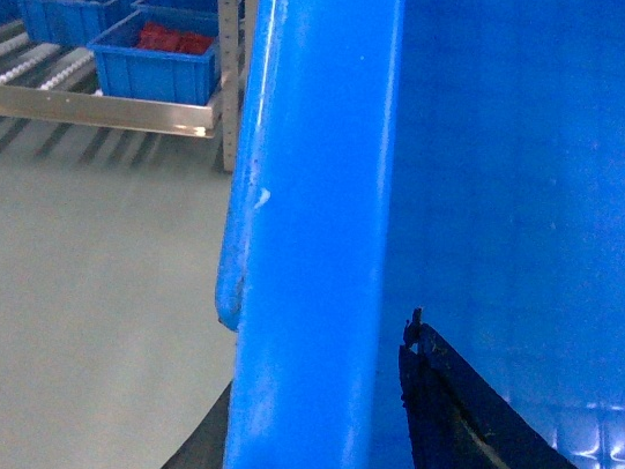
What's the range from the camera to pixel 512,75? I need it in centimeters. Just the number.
23.3

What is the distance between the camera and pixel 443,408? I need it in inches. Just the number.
3.0

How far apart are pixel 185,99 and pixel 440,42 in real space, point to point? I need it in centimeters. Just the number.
122.7

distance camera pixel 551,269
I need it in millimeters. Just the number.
219

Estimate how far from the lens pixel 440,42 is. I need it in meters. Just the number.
0.232

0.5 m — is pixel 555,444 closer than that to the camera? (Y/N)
Y.

